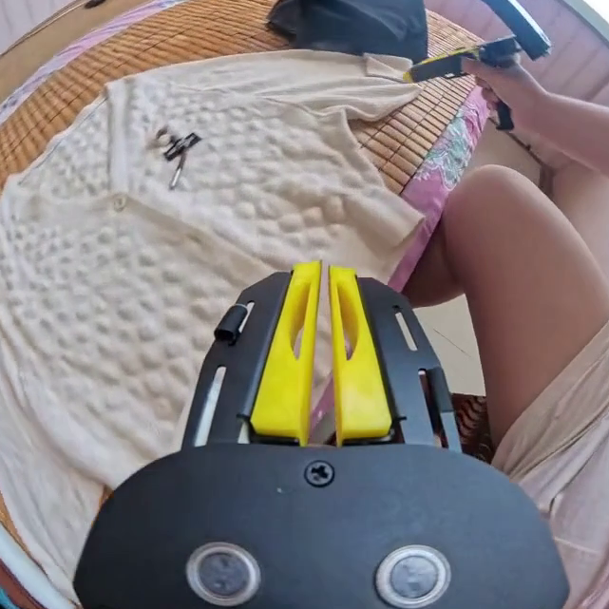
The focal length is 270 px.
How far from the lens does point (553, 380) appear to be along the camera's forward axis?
7.87 inches

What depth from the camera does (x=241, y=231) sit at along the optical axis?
271 millimetres

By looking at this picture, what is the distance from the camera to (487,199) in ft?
0.958

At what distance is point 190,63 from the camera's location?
33.7cm

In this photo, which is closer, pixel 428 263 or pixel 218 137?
pixel 218 137

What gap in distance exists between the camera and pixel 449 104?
1.234ft

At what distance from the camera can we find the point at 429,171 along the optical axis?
33.7 cm

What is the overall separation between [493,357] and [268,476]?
0.349 metres

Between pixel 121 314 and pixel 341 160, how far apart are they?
308 mm

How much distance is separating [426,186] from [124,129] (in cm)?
46.4

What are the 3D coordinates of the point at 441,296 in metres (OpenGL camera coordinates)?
(0.253, 0.009, -0.457)

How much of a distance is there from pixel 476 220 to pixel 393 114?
0.728 ft

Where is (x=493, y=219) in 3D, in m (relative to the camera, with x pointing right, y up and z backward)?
(0.250, 0.105, -0.286)

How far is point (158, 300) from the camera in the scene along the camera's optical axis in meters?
0.254

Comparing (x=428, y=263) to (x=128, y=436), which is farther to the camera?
(x=428, y=263)

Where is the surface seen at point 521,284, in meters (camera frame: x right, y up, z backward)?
(0.254, 0.015, -0.252)

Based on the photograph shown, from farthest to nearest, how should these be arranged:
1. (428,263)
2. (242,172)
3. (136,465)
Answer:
(428,263)
(242,172)
(136,465)

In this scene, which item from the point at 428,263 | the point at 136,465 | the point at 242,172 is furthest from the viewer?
the point at 428,263

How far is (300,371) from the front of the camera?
0.258ft

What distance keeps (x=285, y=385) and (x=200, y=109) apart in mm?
412

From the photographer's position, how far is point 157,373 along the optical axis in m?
0.238

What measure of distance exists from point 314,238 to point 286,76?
1.001 feet

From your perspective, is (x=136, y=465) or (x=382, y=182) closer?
(x=136, y=465)
